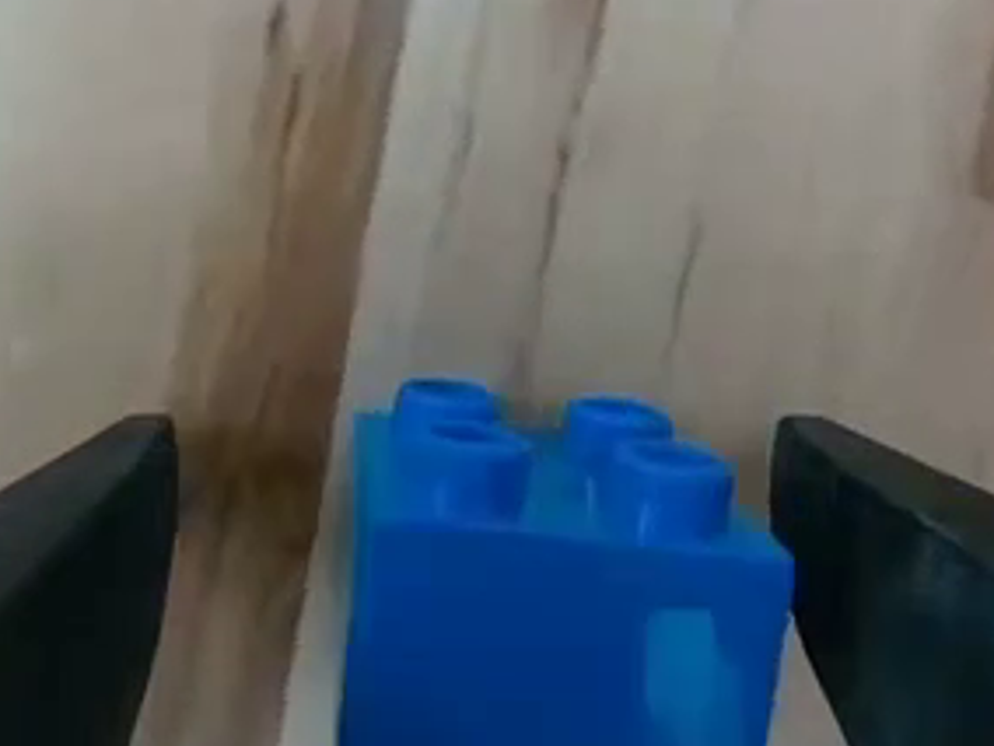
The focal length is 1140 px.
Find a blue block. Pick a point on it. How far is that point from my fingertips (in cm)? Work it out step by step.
Where the fingertips would meet: at (487, 474), depth ≈ 11.0 cm
Blue block: at (572, 593), depth ≈ 7.7 cm
Ahead = object depth - fingertip depth = 7.7 - 11.0 = -3.3 cm
Right of the fingertips ≈ 0.3 cm
Down from the fingertips ≈ 0.2 cm
Straight-line distance = √(ahead² + right² + down²) = √((-3.3)² + 0.3² + 0.2²) = 3.3 cm
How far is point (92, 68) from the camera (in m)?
0.100
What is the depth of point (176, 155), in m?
0.101
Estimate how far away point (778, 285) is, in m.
0.104
